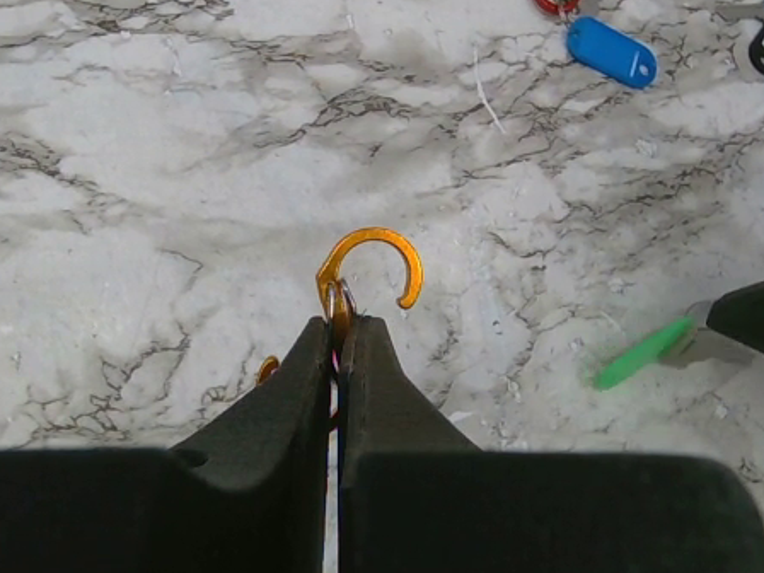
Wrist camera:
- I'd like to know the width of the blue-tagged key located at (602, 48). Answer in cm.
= 2.2
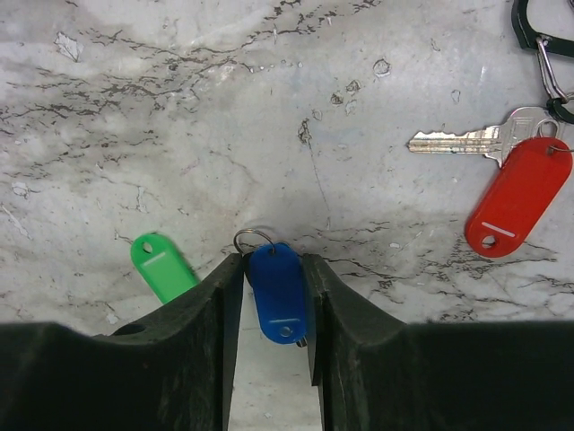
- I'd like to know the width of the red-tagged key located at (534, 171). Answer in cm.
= 2.2
